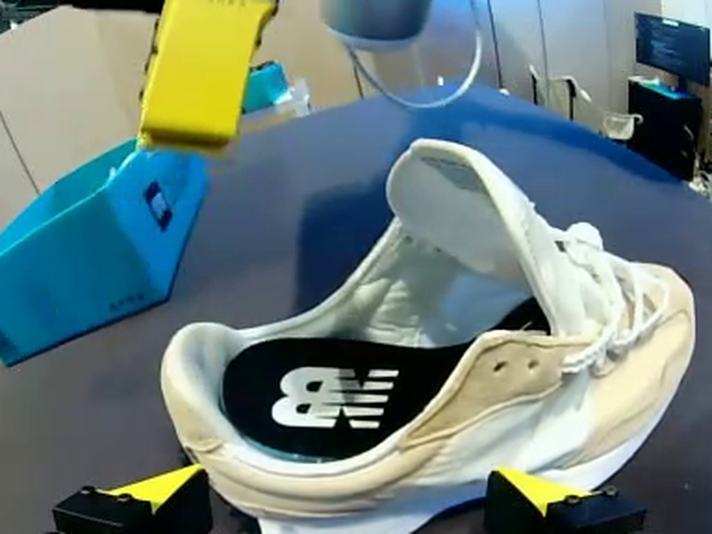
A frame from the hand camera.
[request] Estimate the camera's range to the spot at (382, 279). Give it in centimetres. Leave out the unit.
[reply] 17.4
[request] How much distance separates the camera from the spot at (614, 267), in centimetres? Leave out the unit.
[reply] 16.2
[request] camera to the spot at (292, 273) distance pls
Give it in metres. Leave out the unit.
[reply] 0.366
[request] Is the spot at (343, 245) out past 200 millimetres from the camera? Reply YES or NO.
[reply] YES.
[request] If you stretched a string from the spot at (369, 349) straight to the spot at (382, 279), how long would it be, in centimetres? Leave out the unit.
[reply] 3.3
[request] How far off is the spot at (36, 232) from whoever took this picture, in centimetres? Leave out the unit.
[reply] 29.7
